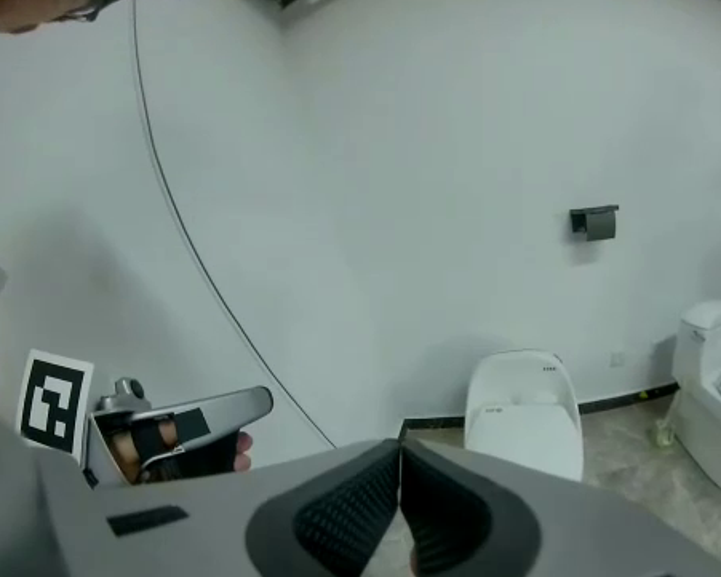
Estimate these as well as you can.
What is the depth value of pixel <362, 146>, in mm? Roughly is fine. approximately 1051 millimeters
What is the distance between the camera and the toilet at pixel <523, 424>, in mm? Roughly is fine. approximately 616 millimeters
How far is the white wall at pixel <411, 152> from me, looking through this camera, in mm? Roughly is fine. approximately 980 millimeters
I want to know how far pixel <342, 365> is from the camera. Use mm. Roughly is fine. approximately 990 millimeters
